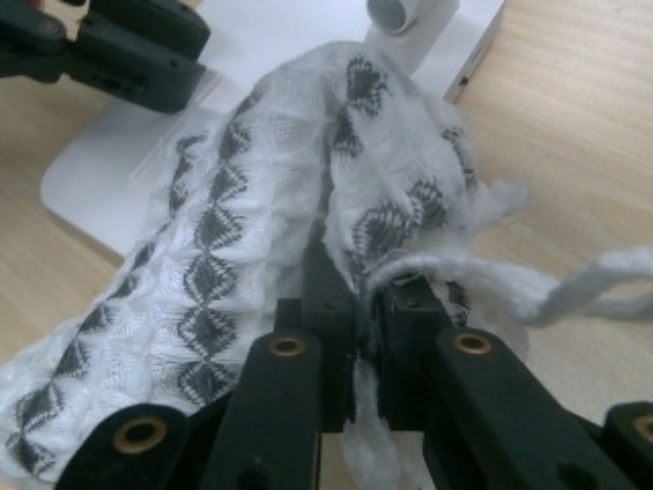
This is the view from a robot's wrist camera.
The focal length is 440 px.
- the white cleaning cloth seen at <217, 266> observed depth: 0.093 metres
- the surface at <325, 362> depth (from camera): 0.079 metres
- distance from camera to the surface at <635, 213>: 0.147 metres
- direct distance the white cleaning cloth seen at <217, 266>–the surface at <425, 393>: 0.048 metres
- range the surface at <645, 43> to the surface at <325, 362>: 0.185 metres
